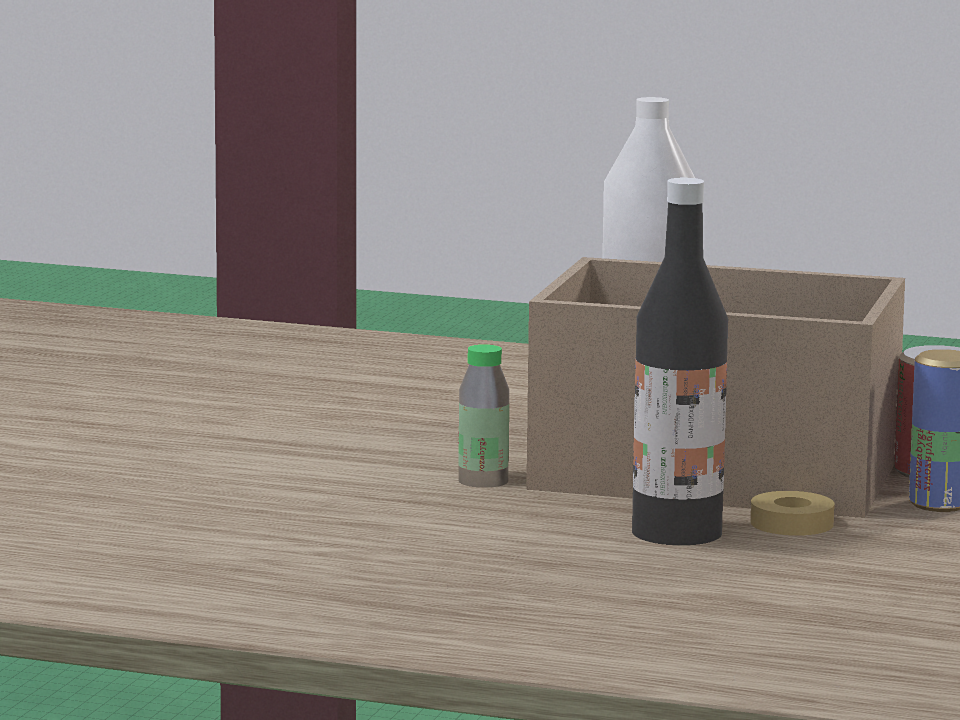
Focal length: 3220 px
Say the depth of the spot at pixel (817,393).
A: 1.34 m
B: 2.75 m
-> B
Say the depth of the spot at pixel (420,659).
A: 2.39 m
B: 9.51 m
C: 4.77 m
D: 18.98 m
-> A
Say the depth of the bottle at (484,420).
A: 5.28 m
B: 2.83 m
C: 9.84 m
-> B
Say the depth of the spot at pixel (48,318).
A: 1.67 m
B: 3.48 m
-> B
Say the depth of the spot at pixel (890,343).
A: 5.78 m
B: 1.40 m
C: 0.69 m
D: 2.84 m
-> D
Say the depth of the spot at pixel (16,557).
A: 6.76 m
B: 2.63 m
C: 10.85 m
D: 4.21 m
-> B
